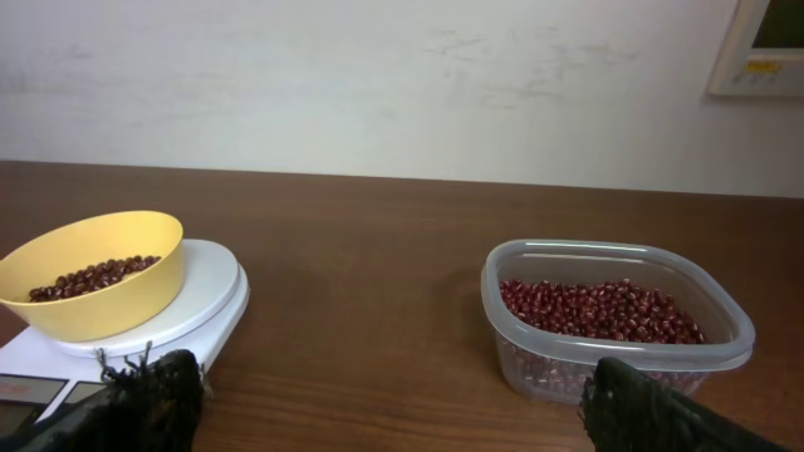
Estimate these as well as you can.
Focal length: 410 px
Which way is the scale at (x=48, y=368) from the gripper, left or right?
Left
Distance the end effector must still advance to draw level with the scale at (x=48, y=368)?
13.9 cm
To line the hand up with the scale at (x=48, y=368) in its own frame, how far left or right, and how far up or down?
24.2 cm to the left and 13.4 cm down
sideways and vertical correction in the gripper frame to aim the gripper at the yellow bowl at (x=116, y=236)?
24.3 cm to the left and 8.1 cm down
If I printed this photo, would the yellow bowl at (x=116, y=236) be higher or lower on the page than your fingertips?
Higher
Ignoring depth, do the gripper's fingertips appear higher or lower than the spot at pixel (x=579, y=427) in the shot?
Higher
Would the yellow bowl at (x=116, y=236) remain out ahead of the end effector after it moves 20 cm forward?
Yes
